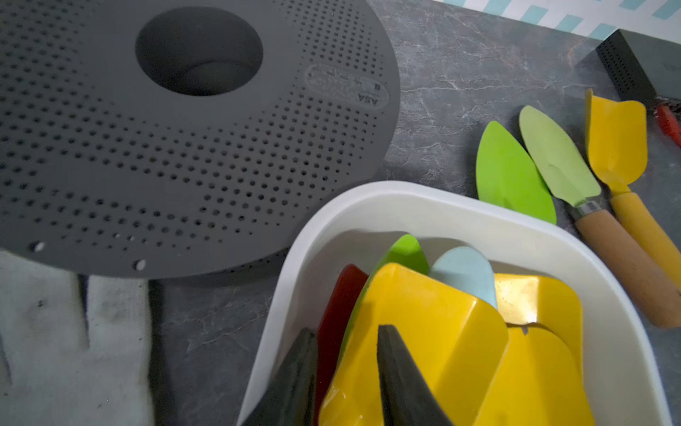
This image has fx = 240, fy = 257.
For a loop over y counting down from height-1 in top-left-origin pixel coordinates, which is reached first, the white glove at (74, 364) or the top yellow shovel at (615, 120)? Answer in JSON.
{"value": "the white glove"}

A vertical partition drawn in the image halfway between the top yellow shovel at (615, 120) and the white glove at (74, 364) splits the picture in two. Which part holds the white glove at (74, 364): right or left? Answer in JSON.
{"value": "left"}

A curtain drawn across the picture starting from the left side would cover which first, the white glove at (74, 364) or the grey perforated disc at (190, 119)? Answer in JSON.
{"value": "the white glove"}

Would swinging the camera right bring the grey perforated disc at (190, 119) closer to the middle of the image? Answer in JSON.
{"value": "no"}

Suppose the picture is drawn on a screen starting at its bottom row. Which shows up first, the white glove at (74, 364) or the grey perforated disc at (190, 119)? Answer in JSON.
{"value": "the white glove"}

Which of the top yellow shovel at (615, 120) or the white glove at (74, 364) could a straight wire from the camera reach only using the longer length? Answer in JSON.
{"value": "the top yellow shovel"}

